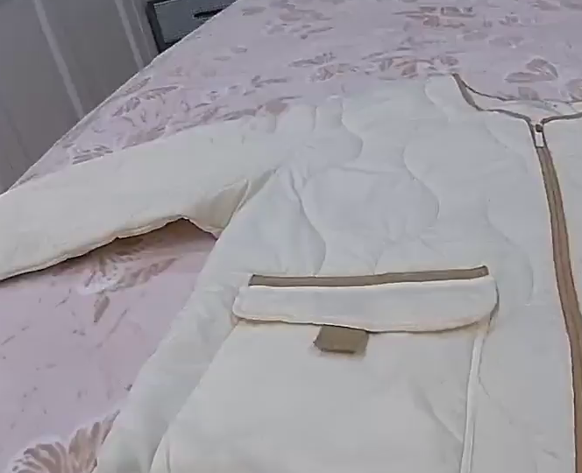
Q1. How far away does the spot at (418, 331) sit from the point where this was shot? Roughly is fine. Don't use digits.
A1. Twelve inches.

Q2. Between the spot at (421, 470) and the spot at (284, 346), what's closest to the camera?
A2. The spot at (421, 470).

Q3. Distance from the spot at (3, 26) to the spot at (433, 152)? Roughly is fine. Don't use digits.
A3. Fifty-one inches.

